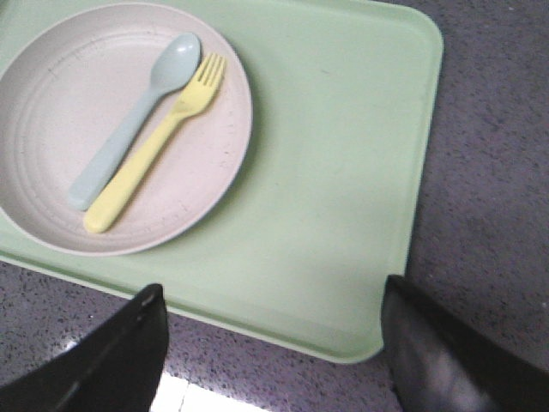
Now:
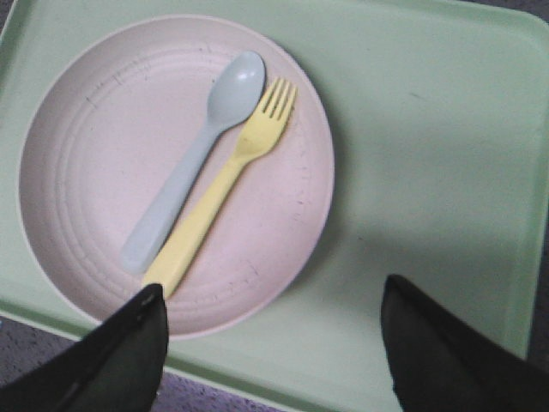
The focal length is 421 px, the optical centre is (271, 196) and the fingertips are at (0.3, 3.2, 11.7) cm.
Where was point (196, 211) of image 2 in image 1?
[136, 157]
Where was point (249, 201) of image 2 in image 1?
[183, 152]
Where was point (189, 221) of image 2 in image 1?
[129, 165]
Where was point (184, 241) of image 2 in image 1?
[124, 181]
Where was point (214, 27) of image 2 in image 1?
[160, 12]
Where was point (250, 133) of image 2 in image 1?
[186, 96]
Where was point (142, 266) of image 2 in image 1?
[85, 205]
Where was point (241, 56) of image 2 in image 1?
[181, 36]
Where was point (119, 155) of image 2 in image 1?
[73, 115]
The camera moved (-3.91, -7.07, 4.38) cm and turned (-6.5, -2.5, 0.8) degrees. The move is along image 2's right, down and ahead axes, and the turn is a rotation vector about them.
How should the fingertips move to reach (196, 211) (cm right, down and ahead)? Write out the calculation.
Same point in image 1: (136, 157)
Lens distortion: small
Corrected for the turn = (136, 157) rotated by (6.5, 2.5, -0.8) degrees = (153, 111)
Disparity in y = 111 - 211 = -100 px
Pixels from centre = 111 - 196 = -85 px
Depth = (focal length · move down - pixels from centre · move ahead) / disparity = (421 · (-7.07) - (-85) · 4.38) / (-100) = (-2976.47 - (-372.3)) / (-100) = -2604.17 / (-100) = 26.0 cm
Right of the camera = (x - centre x) · depth / focal length = (196 - 271) · 26.0 / 421 = -4.6 cm
Down from the camera = (y - centre y) · depth / focal length = (211 - 196) · 26.0 / 421 = 0.9 cm
Offset = (right, down, depth) - fingertips = (-4.6, 0.9, 26.0) - (0.3, 3.2, 11.7) = (-4.9, -2.3, 14.3) cm
Between the fingers? no
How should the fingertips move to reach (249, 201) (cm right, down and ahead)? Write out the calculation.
Same point in image 1: (183, 152)
Lens distortion: small
Corrected for the turn = (183, 152) rotated by (6.5, 2.5, -0.8) degrees = (200, 105)
Disparity in y = 105 - 201 = -96 px
Pixels from centre = 105 - 196 = -91 px
Depth = (focal length · move down - pixels from centre · move ahead) / disparity = (421 · (-7.07) - (-91) · 4.38) / (-96) = (-2976.47 - (-398.58)) / (-96) = -2577.89 / (-96) = 26.9 cm
Right of the camera = (x - centre x) · depth / focal length = (249 - 271) · 26.9 / 421 = -1.4 cm
Down from the camera = (y - centre y) · depth / focal length = (201 - 196) · 26.9 / 421 = 0.3 cm
Offset = (right, down, depth) - fingertips = (-1.4, 0.3, 26.9) - (0.3, 3.2, 11.7) = (-1.7, -2.9, 15.2) cm
Between the fingers? no
